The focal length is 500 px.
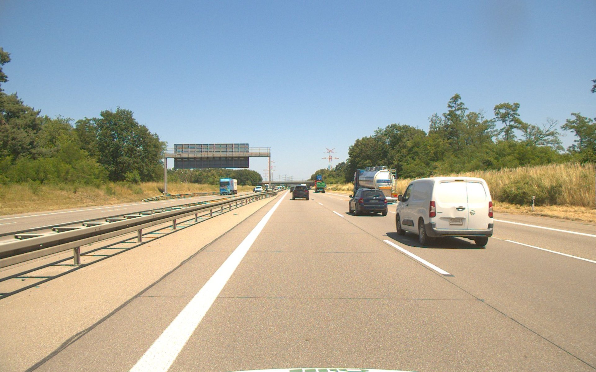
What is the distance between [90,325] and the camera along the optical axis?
18.2 feet

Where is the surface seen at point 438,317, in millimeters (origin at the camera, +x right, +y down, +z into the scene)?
(1625, 1548, 6022)

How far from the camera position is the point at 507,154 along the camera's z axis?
64.7 m

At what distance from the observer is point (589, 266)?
10.1 m

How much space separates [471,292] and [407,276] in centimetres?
133

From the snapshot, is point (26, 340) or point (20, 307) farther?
point (20, 307)

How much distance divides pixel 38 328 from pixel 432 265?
7.13m

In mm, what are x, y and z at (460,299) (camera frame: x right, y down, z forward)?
(2214, 1562, 7060)

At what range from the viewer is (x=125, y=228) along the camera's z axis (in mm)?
11423

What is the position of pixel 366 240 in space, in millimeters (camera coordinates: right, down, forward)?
(1874, 1619, 14748)

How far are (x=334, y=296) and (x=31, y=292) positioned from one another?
433 cm

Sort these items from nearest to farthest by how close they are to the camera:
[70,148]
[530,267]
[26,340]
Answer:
[26,340]
[530,267]
[70,148]

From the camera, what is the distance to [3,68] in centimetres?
6015

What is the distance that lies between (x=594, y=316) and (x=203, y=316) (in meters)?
4.78

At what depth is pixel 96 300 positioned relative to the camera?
6.80 m

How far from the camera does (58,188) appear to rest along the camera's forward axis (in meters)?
56.5

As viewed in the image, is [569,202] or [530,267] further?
[569,202]

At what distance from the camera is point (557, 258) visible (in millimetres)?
11243

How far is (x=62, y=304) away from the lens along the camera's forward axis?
6.50m

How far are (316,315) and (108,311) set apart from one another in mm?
2541

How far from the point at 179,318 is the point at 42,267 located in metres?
5.09

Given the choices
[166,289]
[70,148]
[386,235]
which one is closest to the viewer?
[166,289]

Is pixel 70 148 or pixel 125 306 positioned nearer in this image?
pixel 125 306
